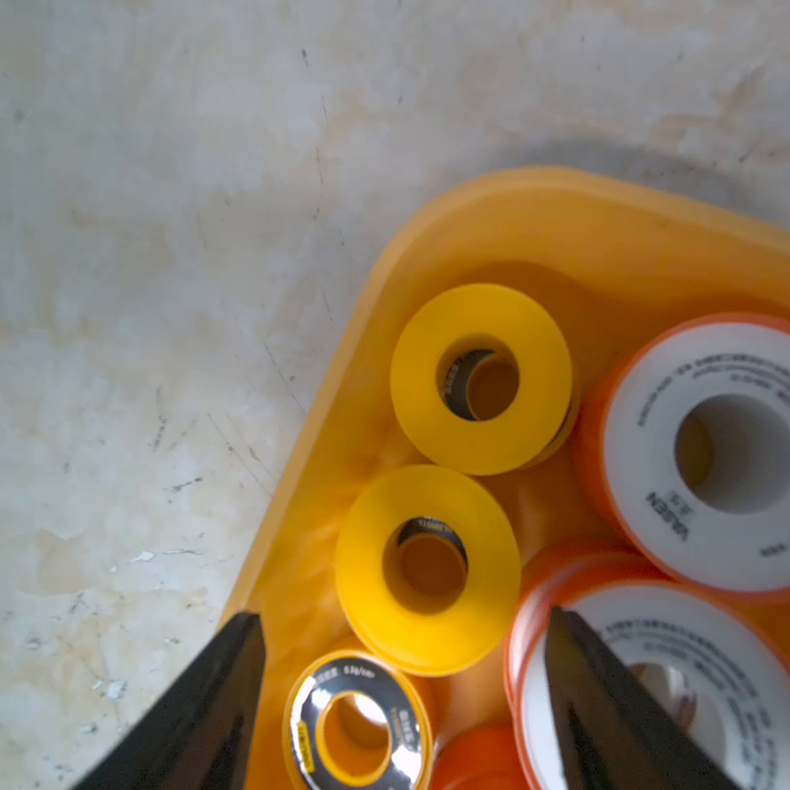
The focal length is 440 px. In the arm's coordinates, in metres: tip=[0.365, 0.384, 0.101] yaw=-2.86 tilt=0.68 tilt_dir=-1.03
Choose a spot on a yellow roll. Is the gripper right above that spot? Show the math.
Yellow roll: pixel (426, 530)
Going straight down, the gripper lands at: (419, 586)
Error right in the picture ≈ 0.003 m
Error up in the picture ≈ 0.016 m
Picture right, in the arm's axes = (cos(yaw), sin(yaw)) = (cos(-2.86), sin(-2.86)) = (-0.961, -0.278)
Picture up, in the arm's axes = (-sin(yaw), cos(yaw)) = (0.278, -0.961)
Move = error right × picture right + error up × picture up = 0.003 × (-0.961, -0.278) + 0.016 × (0.278, -0.961) = (0.002, -0.016) m
New position = tip + move = (0.365, 0.384) + (0.002, -0.016) = (0.367, 0.368) m
Distance to move = √(0.002² + (-0.016)²) = 0.016 m
Lined up (within 0.02 m)? 0.016 < 0.02, so yes
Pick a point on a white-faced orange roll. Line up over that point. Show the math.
White-faced orange roll: pixel (733, 456)
Going straight down, the gripper lands at: (419, 586)
Error right in the picture ≈ 0.102 m
Error up in the picture ≈ 0.038 m
Picture right, in the arm's axes = (cos(yaw), sin(yaw)) = (cos(-2.86), sin(-2.86)) = (-0.961, -0.278)
Picture up, in the arm's axes = (-sin(yaw), cos(yaw)) = (0.278, -0.961)
Move = error right × picture right + error up × picture up = 0.102 × (-0.961, -0.278) + 0.038 × (0.278, -0.961) = (-0.087, -0.065) m
New position = tip + move = (0.365, 0.384) + (-0.087, -0.065) = (0.278, 0.319) m
Distance to move = √((-0.087)² + (-0.065)²) = 0.109 m
Lined up to begin with (within 0.02 m)? 0.109 ≥ 0.02, so no
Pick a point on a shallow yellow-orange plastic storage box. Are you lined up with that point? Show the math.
Shallow yellow-orange plastic storage box: pixel (628, 259)
Going straight down, the gripper lands at: (419, 586)
Error right in the picture ≈ 0.067 m
Error up in the picture ≈ 0.094 m
Picture right, in the arm's axes = (cos(yaw), sin(yaw)) = (cos(-2.86), sin(-2.86)) = (-0.961, -0.278)
Picture up, in the arm's axes = (-sin(yaw), cos(yaw)) = (0.278, -0.961)
Move = error right × picture right + error up × picture up = 0.067 × (-0.961, -0.278) + 0.094 × (0.278, -0.961) = (-0.038, -0.109) m
New position = tip + move = (0.365, 0.384) + (-0.038, -0.109) = (0.327, 0.275) m
Distance to move = √((-0.038)² + (-0.109)²) = 0.115 m
Lined up (within 0.02 m)? 0.115 ≥ 0.02, so no
